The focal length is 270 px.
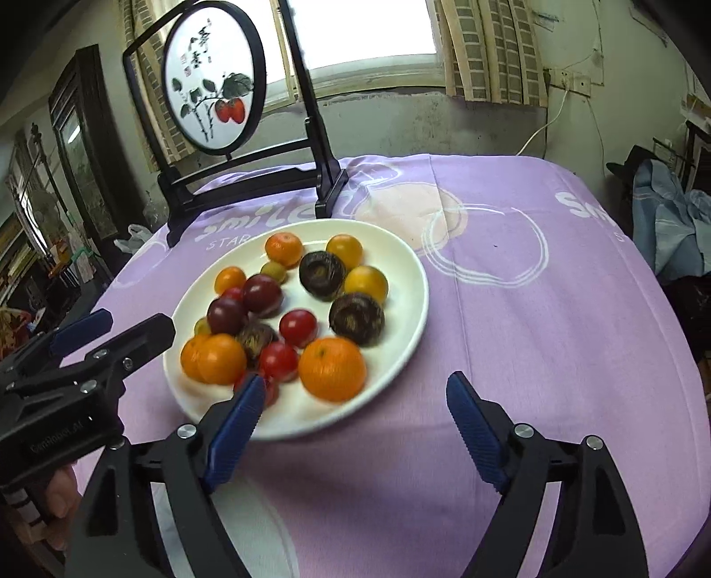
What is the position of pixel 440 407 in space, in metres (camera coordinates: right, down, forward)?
(0.058, 0.073, 0.174)

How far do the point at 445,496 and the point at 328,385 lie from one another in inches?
4.13

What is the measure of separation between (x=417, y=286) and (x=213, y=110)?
0.425 metres

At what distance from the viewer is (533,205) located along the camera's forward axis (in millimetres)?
298

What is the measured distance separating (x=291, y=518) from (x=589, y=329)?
275 millimetres

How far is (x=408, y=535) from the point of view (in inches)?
4.69

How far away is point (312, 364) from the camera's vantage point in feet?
0.556

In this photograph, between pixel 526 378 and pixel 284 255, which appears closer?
pixel 526 378

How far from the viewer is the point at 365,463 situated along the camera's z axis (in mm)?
158

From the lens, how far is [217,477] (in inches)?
2.41

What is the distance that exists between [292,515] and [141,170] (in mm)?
1732

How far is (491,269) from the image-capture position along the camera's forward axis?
0.243 m

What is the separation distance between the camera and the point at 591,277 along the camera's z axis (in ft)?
0.676

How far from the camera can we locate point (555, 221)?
0.881 ft

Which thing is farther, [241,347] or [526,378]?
[241,347]

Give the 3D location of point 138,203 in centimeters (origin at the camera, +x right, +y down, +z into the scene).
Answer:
(-128.1, -57.9, 114.3)

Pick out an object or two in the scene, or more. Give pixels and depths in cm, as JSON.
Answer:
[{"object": "white plate", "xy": [400, 285], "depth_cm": 24.1}]

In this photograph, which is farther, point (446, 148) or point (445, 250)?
point (446, 148)
